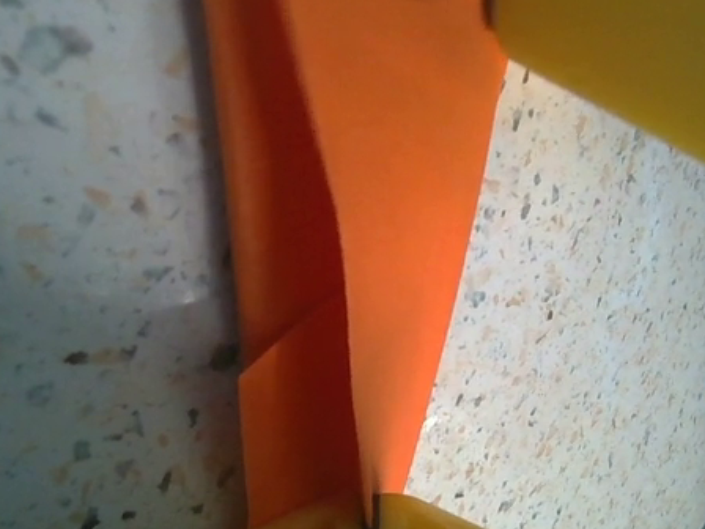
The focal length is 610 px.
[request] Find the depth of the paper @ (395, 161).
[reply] Close to 0.078 m.
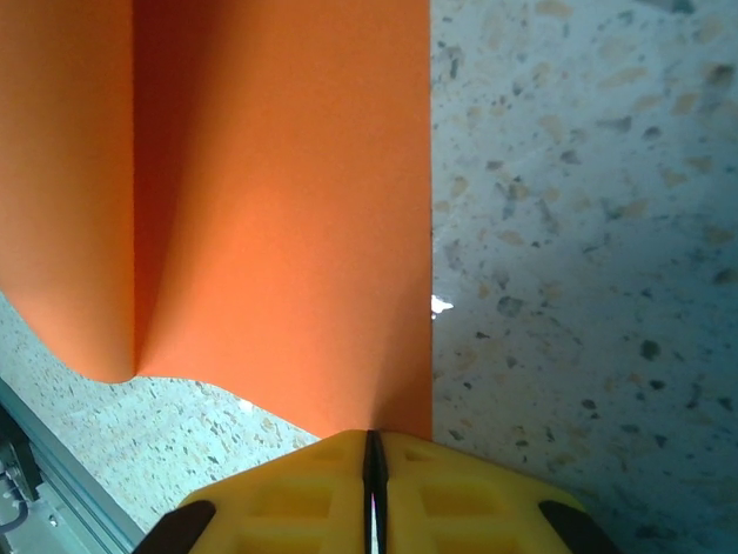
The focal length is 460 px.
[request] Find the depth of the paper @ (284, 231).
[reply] Close to 0.088 m.
